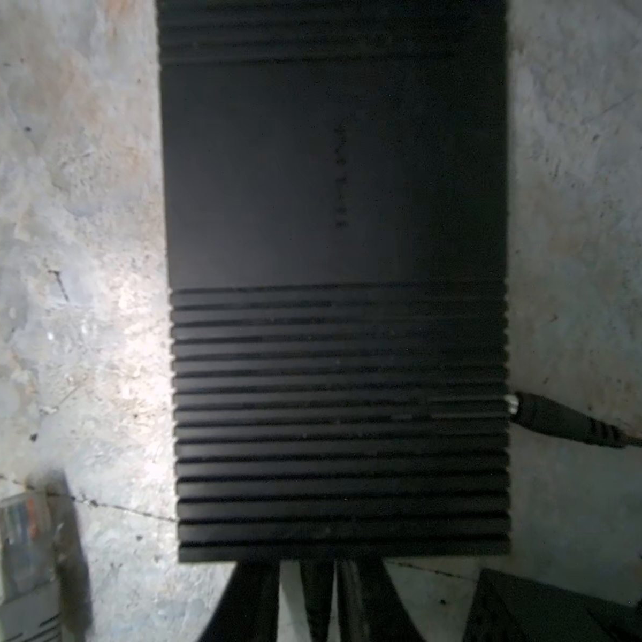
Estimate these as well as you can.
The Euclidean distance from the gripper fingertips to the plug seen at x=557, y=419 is 3 inches.
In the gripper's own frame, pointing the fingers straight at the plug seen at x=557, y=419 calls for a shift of 3 inches right and 1 inch up.
